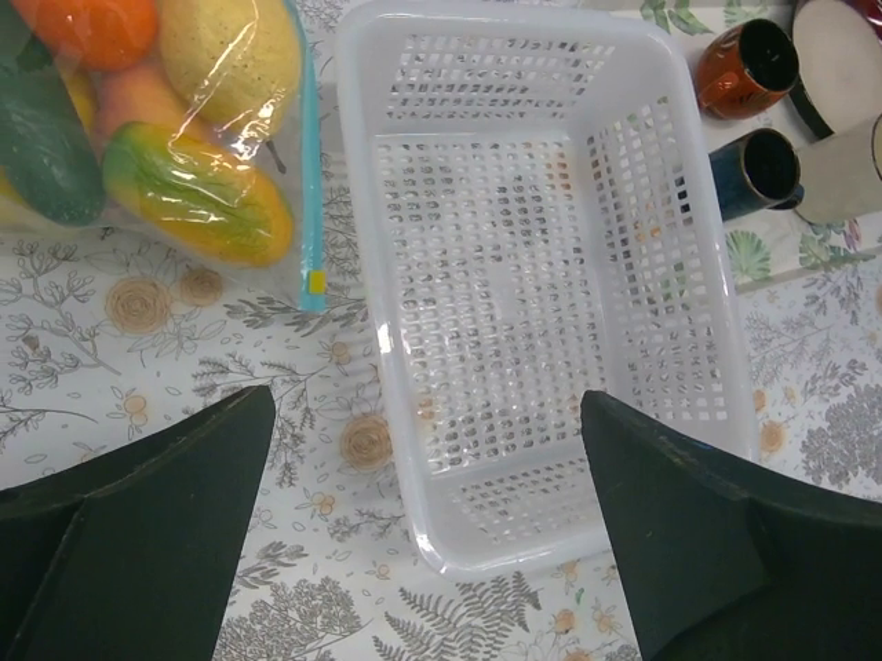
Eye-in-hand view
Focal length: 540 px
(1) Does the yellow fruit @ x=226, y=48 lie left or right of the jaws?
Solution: left
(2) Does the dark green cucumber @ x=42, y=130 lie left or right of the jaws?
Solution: left
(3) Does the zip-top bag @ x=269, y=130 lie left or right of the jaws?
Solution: left
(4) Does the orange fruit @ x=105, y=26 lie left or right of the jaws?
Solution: left
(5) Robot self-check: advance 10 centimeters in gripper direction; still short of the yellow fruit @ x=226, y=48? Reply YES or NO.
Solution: YES.
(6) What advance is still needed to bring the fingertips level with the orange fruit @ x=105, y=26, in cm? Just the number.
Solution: 21.1
